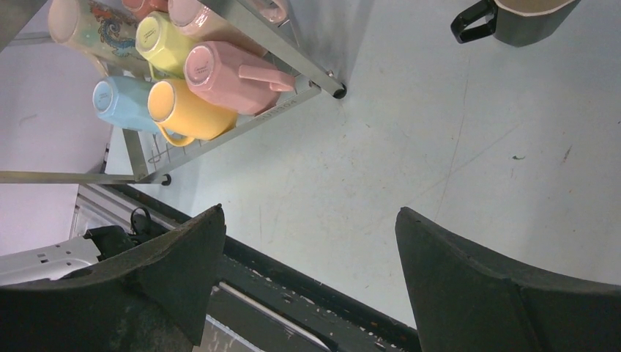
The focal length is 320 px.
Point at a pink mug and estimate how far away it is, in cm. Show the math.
Pixel: (236, 81)
Edges: (187, 57), (277, 100)
Span in the image = sqrt((277 - 187)**2 + (100 - 57)**2) = 100 px
True span ~ 12.4 cm
Distance = focal length * true span / span in the image = 320 * 12.4 / 100 = 39.7 cm
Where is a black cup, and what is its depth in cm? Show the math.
Pixel: (521, 25)
Edges: (451, 23), (559, 23)
Span in the image = 559 - 451 = 108 px
True span ~ 10.0 cm
Distance = focal length * true span / span in the image = 320 * 10.0 / 108 = 29.6 cm
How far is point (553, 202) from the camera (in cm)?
35.6
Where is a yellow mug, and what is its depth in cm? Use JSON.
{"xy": [184, 115], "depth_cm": 40.8}
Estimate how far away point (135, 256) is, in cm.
8.7
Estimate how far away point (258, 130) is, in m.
0.525
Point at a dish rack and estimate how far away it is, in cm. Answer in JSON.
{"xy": [156, 158], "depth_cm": 56.3}
